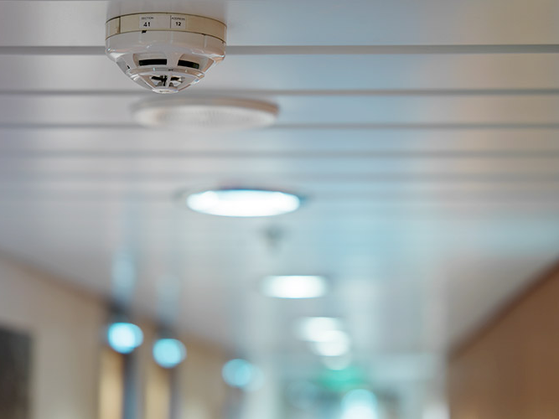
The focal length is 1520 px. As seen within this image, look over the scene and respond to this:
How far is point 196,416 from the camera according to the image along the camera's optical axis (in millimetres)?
20642

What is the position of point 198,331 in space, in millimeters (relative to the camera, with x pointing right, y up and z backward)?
(-927, -1391, -17360)

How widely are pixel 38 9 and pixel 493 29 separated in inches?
35.8

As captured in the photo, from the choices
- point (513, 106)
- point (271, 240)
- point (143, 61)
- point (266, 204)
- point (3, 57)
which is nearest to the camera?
point (143, 61)

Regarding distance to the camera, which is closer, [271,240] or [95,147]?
[95,147]

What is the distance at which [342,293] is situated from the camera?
1142cm

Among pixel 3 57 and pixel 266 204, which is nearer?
pixel 3 57

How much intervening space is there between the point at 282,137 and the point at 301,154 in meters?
0.33

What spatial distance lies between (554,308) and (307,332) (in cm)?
901

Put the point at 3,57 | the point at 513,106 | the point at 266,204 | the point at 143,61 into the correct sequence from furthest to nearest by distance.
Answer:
the point at 266,204
the point at 513,106
the point at 3,57
the point at 143,61

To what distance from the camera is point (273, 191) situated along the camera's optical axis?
18.7 ft

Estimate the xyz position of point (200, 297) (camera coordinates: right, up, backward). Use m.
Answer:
(-0.61, -0.69, -11.81)

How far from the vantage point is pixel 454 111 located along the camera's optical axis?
4097 millimetres

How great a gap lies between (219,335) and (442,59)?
1515cm

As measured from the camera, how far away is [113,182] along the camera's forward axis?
5.44 metres

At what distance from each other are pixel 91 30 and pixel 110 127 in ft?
4.29

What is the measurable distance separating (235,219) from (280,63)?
121 inches

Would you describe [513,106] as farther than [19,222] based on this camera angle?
No

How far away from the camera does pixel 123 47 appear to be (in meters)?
2.67

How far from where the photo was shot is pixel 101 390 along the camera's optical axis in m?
12.3

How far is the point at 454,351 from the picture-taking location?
1904 centimetres

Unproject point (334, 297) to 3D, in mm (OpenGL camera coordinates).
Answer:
(431, -690, -11874)

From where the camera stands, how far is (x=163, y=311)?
44.6 feet
